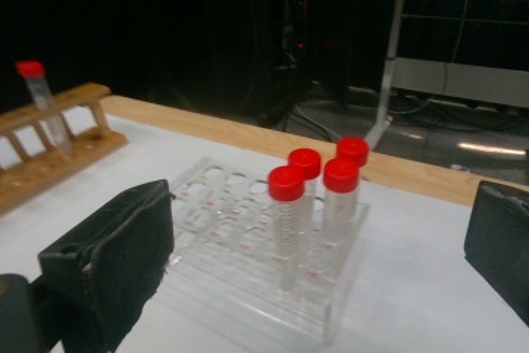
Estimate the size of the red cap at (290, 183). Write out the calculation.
Real size: about 1.9 cm
Opposite edges: (268, 183), (303, 183)
Size in pixels = 303 - 268 = 35 px
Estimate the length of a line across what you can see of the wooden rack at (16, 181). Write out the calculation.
Real size: about 9.2 cm
Opposite edges: (15, 109), (55, 183)
Size in pixels = sqrt((55 - 15)^2 + (183 - 109)^2) = 84 px
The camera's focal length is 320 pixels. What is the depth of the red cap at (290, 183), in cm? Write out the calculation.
Depth = focal length * real size / size in pixels = 320 * 1.9 / 35 = 17.4 cm
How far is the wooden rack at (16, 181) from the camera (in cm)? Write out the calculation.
Depth = focal length * real size / size in pixels = 320 * 9.2 / 84 = 35.0 cm
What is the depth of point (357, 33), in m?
1.737
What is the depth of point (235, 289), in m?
0.265
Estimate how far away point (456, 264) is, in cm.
27.8
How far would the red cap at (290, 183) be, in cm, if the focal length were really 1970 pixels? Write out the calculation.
Depth = focal length * real size / size in pixels = 1970 * 1.9 / 35 = 106.9 cm
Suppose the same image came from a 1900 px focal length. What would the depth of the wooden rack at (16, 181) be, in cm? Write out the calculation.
Depth = focal length * real size / size in pixels = 1900 * 9.2 / 84 = 208.1 cm
